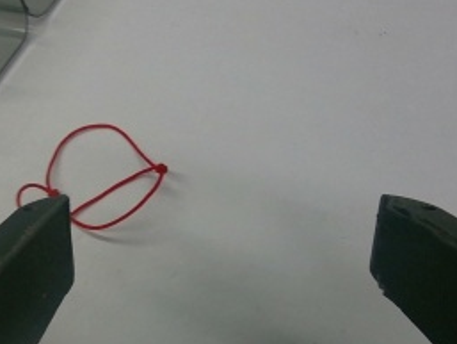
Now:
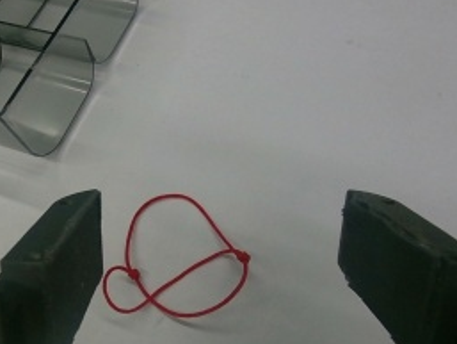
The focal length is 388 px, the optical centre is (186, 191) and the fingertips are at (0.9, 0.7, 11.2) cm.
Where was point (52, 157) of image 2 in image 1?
out of view
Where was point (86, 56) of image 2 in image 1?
[17, 4]
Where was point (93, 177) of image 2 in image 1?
[22, 114]
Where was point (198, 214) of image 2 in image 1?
[123, 142]
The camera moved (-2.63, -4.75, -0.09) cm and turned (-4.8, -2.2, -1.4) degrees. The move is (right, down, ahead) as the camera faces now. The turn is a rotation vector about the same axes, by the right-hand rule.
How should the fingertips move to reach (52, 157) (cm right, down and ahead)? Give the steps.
In image 1: out of view, so can't triangulate
Depth by eye ~ 19.2 cm
Right of the camera = (x - centre x) * depth / focal length = (52 - 186) * 19.2 / 388 = -6.6 cm
Down from the camera = (y - centre y) * depth / focal length = (157 - 191) * 19.2 / 388 = -1.7 cm
From the fingertips = (right, down, depth) - fingertips = (-6.6, -1.7, 19.2) - (0.9, 0.7, 11.2) = (-7.5, -2.4, 8.0) cm
Between the fingers? no
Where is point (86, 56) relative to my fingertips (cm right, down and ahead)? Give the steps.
In image 1: (17, 4)
Lens distortion: small
Without the rotation = (17, 4) rotated by (4.8, 2.2, 1.4) degrees = (32, -39)
Shift in y = -39 - 56 = -95 px
Pixels from centre = -39 - 191 = -230 px
Depth = (focal length * move down - pixels from centre * move ahead) / shift = (388 * (-4.75) - (-230) * (-0.09)) / (-95) = (-1843 - 20.7) / (-95) = -1863.7 / (-95) = 19.6 cm
Right of the camera = (x - centre x) * depth / focal length = (86 - 186) * 19.6 / 388 = -5.1 cm
Down from the camera = (y - centre y) * depth / focal length = (56 - 191) * 19.6 / 388 = -6.8 cm
From the fingertips = (right, down, depth) - fingertips = (-5.1, -6.8, 19.6) - (0.9, 0.7, 11.2) = (-6.0, -7.5, 8.4) cm
Between the fingers? no
